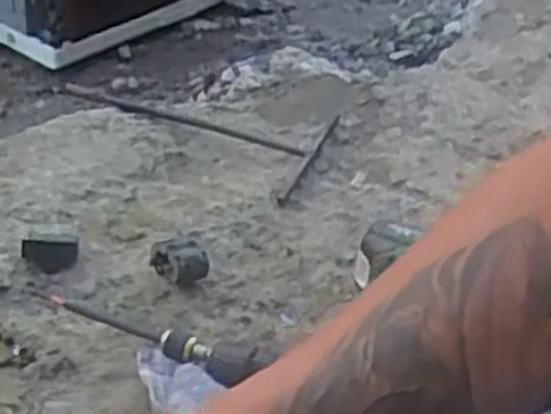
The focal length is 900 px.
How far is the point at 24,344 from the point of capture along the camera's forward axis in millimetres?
708

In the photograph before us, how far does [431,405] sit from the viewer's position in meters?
0.371

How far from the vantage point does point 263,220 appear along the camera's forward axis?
88.1 centimetres

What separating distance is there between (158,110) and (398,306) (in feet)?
2.216

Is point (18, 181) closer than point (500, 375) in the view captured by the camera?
No

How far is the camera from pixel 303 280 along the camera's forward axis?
815 millimetres

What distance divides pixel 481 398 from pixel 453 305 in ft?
0.131

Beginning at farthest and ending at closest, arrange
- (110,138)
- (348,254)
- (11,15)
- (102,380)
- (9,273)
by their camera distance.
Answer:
(11,15)
(110,138)
(348,254)
(9,273)
(102,380)

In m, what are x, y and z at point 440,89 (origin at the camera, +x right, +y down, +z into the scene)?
(0.202, -0.144, 1.121)

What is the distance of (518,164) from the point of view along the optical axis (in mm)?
372

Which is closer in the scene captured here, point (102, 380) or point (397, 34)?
point (102, 380)

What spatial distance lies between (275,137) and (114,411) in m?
0.434

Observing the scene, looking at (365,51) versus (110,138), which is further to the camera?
(365,51)

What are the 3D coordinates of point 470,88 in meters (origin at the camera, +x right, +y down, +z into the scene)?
(0.241, -0.146, 1.130)

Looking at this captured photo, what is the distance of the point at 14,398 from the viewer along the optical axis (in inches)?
26.11

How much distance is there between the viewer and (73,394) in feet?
2.203

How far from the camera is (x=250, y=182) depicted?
3.050ft

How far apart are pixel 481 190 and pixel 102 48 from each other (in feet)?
3.944

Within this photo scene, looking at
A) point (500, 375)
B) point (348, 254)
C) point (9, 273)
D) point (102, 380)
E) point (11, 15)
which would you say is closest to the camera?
point (500, 375)

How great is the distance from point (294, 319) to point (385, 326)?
406 millimetres

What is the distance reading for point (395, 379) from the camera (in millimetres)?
371

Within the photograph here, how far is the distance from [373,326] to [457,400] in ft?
0.149

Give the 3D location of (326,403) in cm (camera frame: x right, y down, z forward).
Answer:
(2.2, 8.3, 37.6)
